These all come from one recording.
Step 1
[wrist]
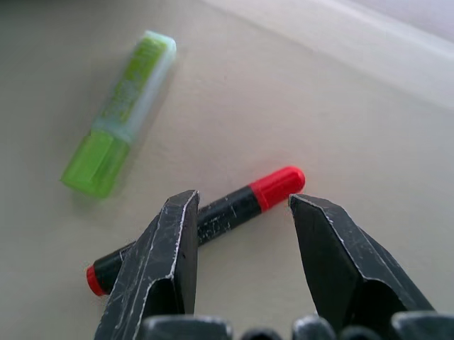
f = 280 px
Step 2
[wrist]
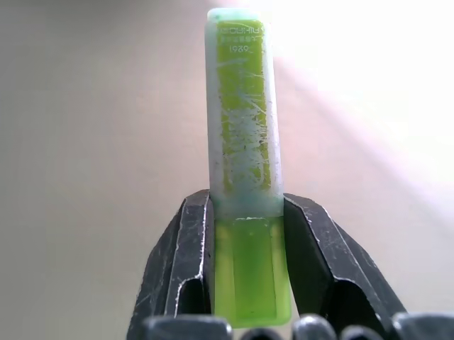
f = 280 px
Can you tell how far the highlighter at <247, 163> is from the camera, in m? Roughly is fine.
Looks like 0.09 m.
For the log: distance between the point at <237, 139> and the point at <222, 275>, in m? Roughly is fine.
~0.04 m
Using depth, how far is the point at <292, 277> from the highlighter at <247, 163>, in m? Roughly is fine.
About 0.04 m apart.
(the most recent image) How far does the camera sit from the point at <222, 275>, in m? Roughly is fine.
The camera is 0.09 m from the point at <222, 275>.
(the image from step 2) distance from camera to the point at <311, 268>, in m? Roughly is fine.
Somewhere near 0.07 m.
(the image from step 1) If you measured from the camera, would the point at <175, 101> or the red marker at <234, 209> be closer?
The red marker at <234, 209>.
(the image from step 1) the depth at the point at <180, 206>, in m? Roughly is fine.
The depth is 0.08 m.
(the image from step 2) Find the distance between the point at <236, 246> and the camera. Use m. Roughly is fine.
Roughly 0.09 m from the viewpoint.
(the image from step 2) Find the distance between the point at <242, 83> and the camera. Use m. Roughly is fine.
0.09 m from the camera.
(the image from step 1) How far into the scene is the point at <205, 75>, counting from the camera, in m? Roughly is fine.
About 0.19 m.
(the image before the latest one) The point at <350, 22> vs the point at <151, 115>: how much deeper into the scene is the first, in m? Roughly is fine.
I'd say 0.03 m.
